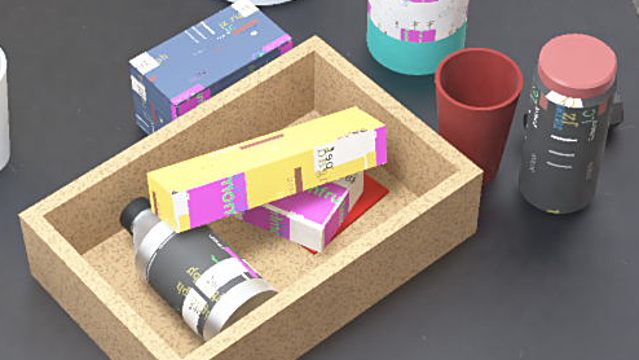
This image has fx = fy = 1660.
What is the distance between the camera and the bottle at (193, 271)?
The bottle at (193, 271) sits about 125cm away.
How far is it from the surface at (489, 66) over to the surface at (395, 156)?
The distance is about 11cm.
How distant is the bottle at (193, 271) from the box at (267, 168)?
Estimated: 10cm.
Depth to the surface at (365, 48), please.
Approximately 149cm.
What's the depth to the box at (267, 168)?
About 127cm from the camera.
How much distance separates the camera from the surface at (571, 308)?
The camera is 131cm from the surface at (571, 308).
Along the viewing direction, how far away is the surface at (161, 95)?
It's 136cm away.
From this vantage point, how far off is the surface at (422, 292)?
132cm, roughly.
